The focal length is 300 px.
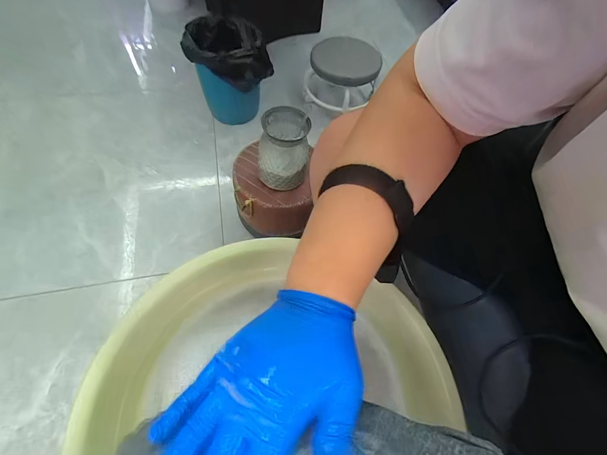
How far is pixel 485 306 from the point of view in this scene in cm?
46.4

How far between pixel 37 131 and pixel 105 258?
31.26 inches

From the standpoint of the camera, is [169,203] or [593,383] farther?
[169,203]

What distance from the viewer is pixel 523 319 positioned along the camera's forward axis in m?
0.410

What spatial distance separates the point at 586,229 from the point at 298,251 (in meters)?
0.219

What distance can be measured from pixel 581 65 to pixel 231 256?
39.9 centimetres

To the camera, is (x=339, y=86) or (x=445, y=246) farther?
(x=339, y=86)

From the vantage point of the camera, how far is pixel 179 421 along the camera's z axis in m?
0.210

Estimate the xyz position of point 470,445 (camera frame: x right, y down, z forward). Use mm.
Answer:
(102, 134, 185)

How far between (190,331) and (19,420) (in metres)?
0.612

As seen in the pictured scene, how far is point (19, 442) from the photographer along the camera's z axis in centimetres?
67.2

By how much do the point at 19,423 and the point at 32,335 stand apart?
20.9 centimetres

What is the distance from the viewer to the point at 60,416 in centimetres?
70.9

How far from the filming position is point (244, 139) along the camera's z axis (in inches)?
58.20

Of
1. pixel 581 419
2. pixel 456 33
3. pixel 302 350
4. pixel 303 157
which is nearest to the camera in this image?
pixel 302 350

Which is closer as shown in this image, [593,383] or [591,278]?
[591,278]

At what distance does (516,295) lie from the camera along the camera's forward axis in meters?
0.418

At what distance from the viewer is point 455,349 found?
47.4 centimetres

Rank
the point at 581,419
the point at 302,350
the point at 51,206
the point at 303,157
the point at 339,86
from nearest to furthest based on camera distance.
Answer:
the point at 302,350 → the point at 581,419 → the point at 303,157 → the point at 51,206 → the point at 339,86

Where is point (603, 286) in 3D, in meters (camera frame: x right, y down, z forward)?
(0.234, 0.046, 0.235)

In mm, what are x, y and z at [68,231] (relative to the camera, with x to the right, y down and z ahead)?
(-774, 12, 992)

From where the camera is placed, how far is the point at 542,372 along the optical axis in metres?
0.390

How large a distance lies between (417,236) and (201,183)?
0.925 metres
